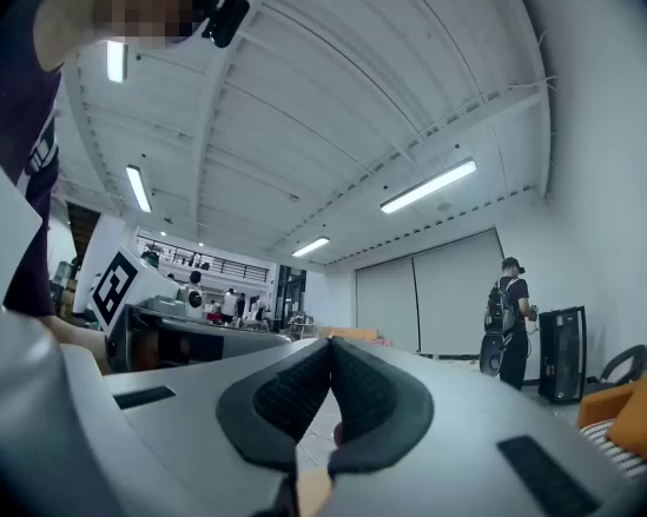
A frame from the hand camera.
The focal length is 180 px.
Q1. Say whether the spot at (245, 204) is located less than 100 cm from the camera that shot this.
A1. no

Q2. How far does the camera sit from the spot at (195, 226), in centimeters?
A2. 349.9 cm

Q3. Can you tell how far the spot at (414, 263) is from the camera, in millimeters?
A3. 3933 mm

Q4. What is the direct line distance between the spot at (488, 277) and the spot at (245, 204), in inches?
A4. 185.6 in

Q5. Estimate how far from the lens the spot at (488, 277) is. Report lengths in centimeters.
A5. 254.5 cm

